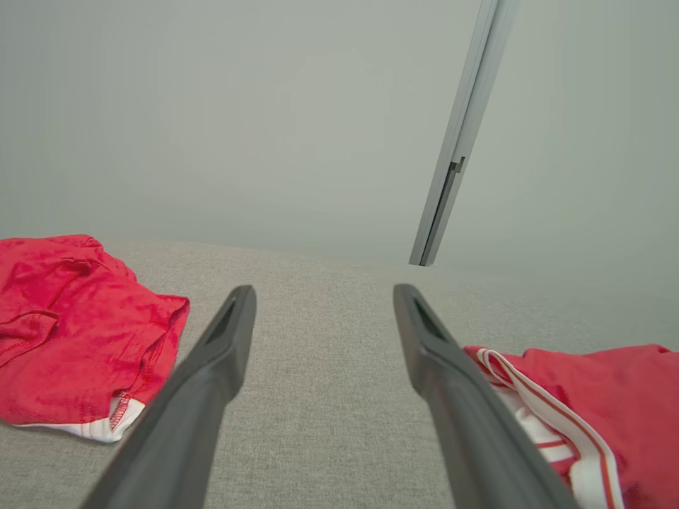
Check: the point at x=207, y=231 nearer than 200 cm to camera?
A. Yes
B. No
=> A
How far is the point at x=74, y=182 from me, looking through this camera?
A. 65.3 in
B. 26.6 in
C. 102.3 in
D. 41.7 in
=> B
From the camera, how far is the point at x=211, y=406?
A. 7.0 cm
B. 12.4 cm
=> A
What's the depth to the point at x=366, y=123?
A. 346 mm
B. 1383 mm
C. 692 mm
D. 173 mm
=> C
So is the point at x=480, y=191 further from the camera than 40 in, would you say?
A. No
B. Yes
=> A
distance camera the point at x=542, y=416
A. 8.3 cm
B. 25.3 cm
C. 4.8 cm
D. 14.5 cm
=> B
